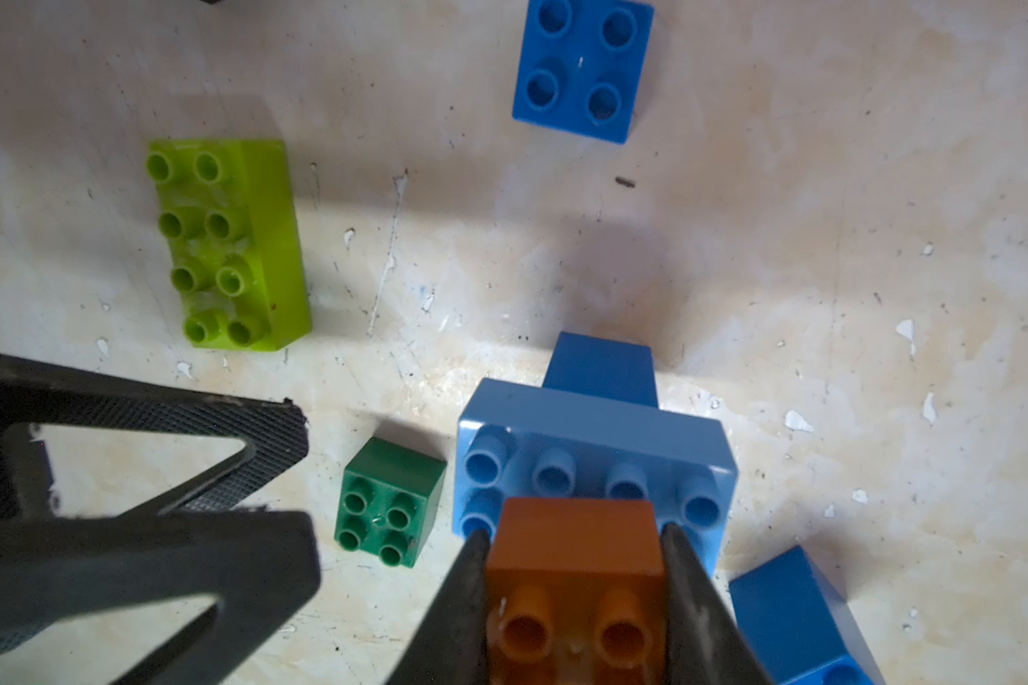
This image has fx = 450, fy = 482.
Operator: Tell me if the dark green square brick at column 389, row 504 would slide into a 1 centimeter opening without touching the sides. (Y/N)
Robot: N
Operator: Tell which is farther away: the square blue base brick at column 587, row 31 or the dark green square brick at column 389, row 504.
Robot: The dark green square brick is the farther one.
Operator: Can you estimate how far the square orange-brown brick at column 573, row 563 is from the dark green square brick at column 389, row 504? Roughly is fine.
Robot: 11 centimeters or so.
